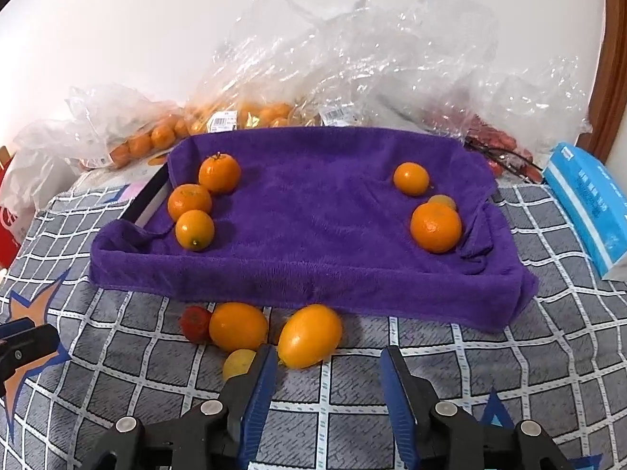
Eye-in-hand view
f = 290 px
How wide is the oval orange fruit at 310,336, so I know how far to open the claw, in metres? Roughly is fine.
around 0.03m
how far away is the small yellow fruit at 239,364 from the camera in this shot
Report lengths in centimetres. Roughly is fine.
around 15cm
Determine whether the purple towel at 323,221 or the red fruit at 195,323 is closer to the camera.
the red fruit
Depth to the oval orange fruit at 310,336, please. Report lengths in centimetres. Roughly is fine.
around 16cm
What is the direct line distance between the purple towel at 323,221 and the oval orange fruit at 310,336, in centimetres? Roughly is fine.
around 11cm
